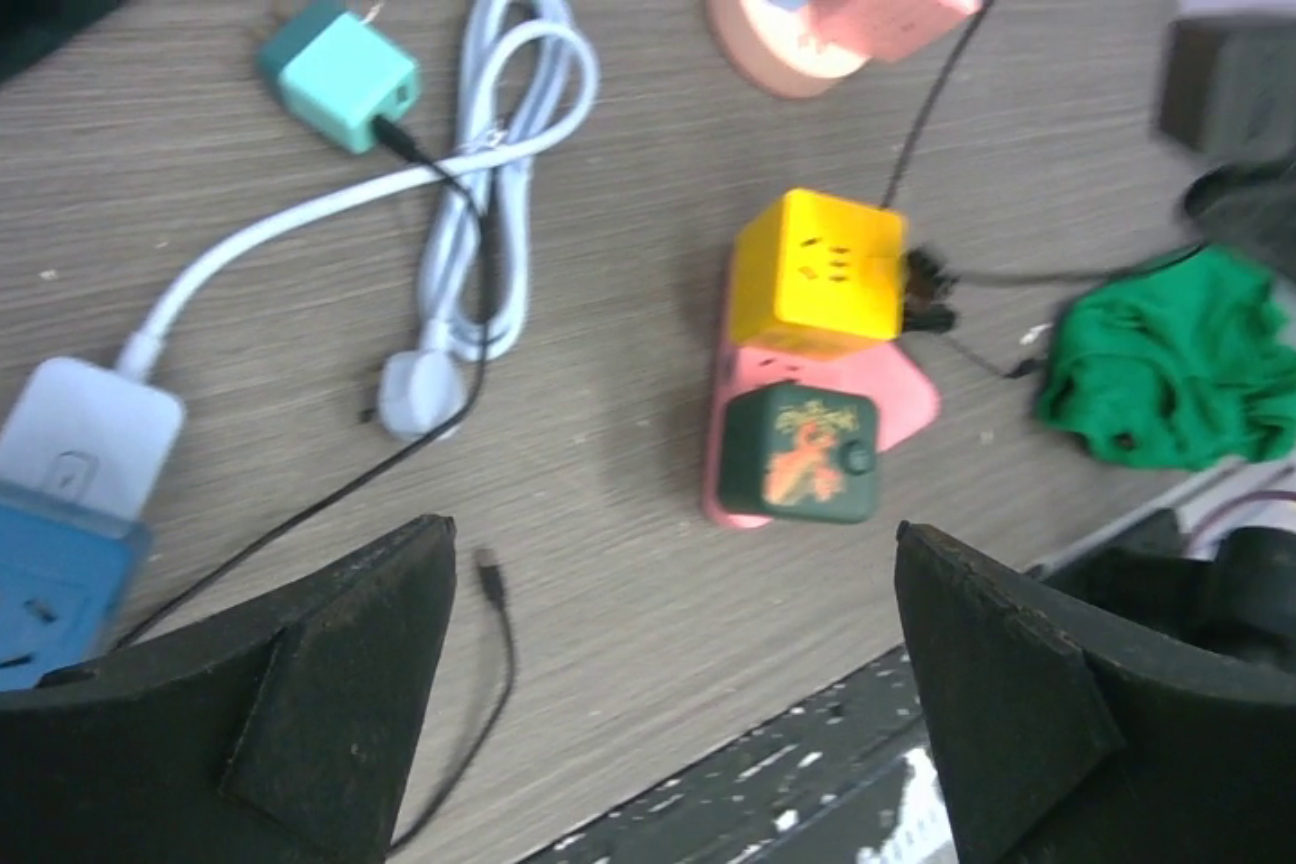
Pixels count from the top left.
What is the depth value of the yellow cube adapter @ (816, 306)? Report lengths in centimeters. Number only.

33.3

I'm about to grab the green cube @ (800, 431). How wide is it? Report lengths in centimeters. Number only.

6.8

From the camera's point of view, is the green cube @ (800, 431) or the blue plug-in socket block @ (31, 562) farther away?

green cube

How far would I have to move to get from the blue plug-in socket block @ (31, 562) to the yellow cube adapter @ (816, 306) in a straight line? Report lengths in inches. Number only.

10.9

